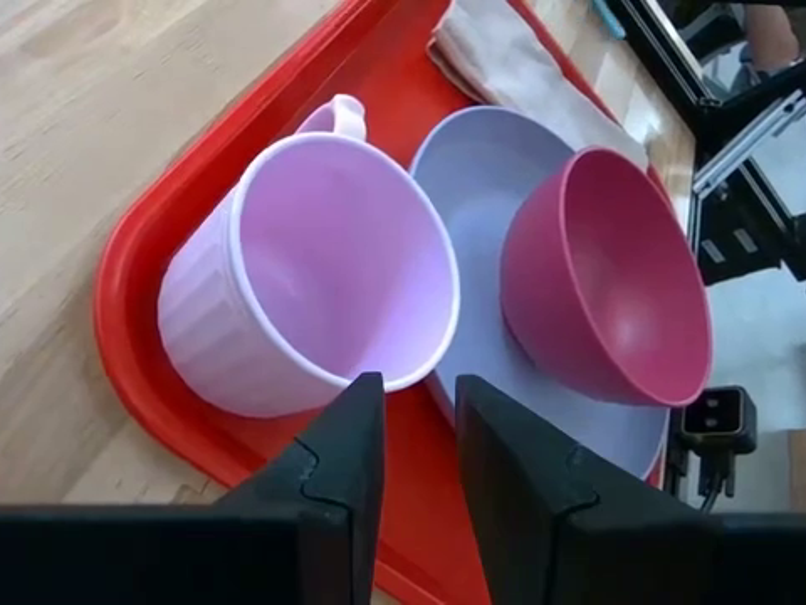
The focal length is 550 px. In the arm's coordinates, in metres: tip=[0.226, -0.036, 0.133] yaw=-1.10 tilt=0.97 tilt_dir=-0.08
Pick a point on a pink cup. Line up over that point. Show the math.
Pink cup: pixel (309, 299)
Going straight down, the gripper lands at: (207, 470)
Gap right in the picture ≈ 0.038 m
Gap up in the picture ≈ 0.079 m
Picture right, in the arm's axes = (cos(yaw), sin(yaw)) = (cos(-1.10), sin(-1.10)) = (0.454, -0.891)
Picture up, in the arm's axes = (-sin(yaw), cos(yaw)) = (0.891, 0.454)
Move = gap right · picture right + gap up · picture up = 0.038 · (0.454, -0.891) + 0.079 · (0.891, 0.454) = (0.088, 0.002) m
Goal = tip + move = (0.226, -0.036) + (0.088, 0.002) = (0.314, -0.034) m
Length of the move = √(0.088² + 0.002²) = 0.088 m
Lined up before the move (within 0.02 m)? 0.088 ≥ 0.02, so no
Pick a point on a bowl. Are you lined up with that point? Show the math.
Bowl: pixel (603, 296)
Going straight down, the gripper lands at: (207, 470)
Gap right in the picture ≈ 0.249 m
Gap up in the picture ≈ 0.131 m
Picture right, in the arm's axes = (cos(yaw), sin(yaw)) = (cos(-1.10), sin(-1.10)) = (0.454, -0.891)
Picture up, in the arm's axes = (-sin(yaw), cos(yaw)) = (0.891, 0.454)
Move = gap right · picture right + gap up · picture up = 0.249 · (0.454, -0.891) + 0.131 · (0.891, 0.454) = (0.230, -0.162) m
Goal = tip + move = (0.226, -0.036) + (0.230, -0.162) = (0.456, -0.198) m
Length of the move = √(0.230² + (-0.162)²) = 0.281 m
Lined up (within 0.02 m)? 0.281 ≥ 0.02, so no
